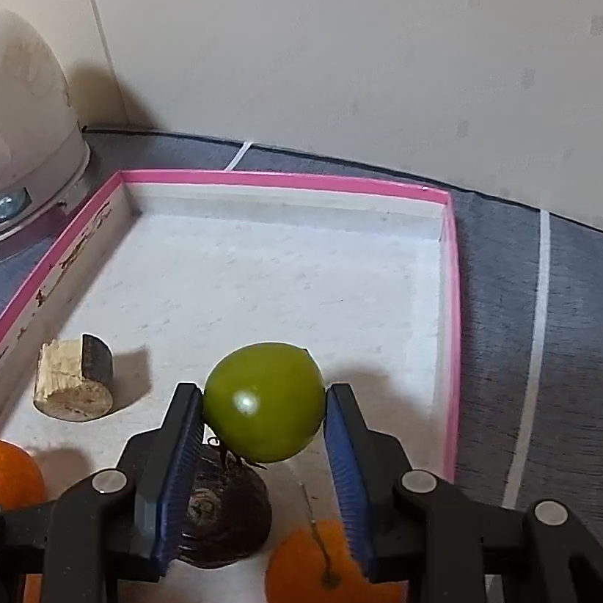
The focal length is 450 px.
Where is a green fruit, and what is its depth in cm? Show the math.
Pixel: (265, 393)
Opposite edges: (203, 402), (324, 402)
Apparent size = 324 - 203 = 121 px
Real size ≈ 3.0 cm
Distance from the camera = focal length · real size / apparent size = 450 · 3.0 / 121 = 11.2 cm
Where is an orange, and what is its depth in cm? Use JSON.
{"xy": [323, 602], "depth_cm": 9.2}
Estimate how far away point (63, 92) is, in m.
0.27
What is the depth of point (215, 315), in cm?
20.4
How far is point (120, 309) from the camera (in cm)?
21.3
